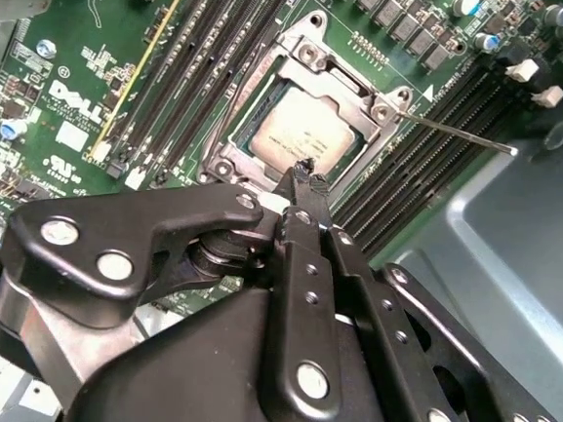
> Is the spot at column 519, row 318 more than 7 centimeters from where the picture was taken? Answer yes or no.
Yes
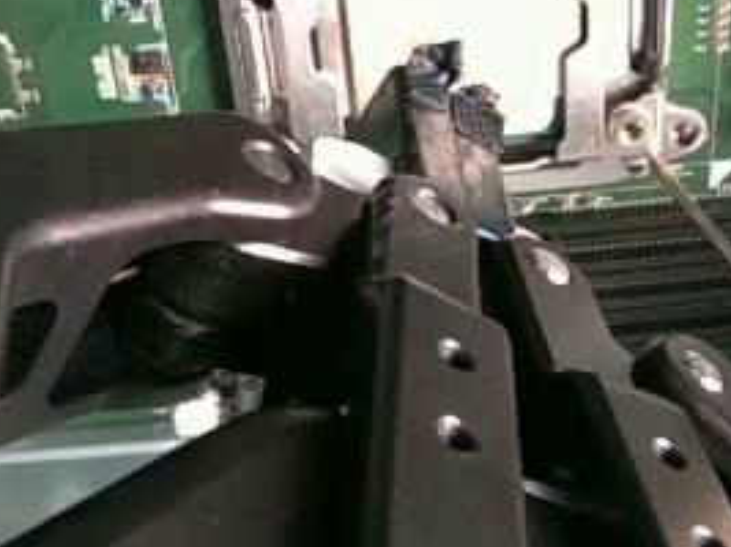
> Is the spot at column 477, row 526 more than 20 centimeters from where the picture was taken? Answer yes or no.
No
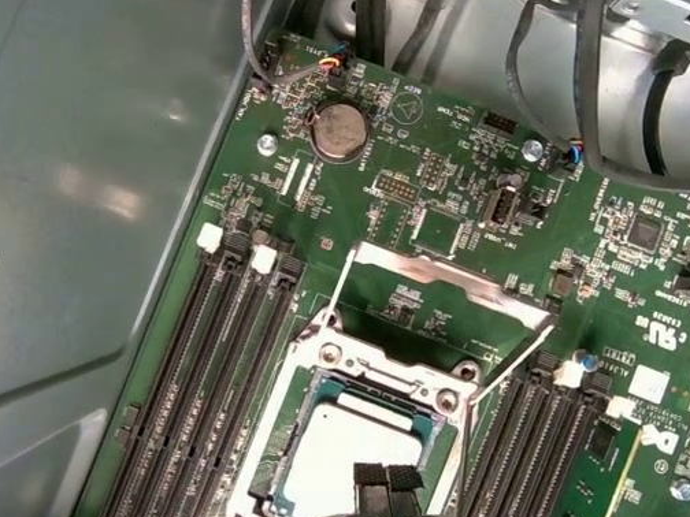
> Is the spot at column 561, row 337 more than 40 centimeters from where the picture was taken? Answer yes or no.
No
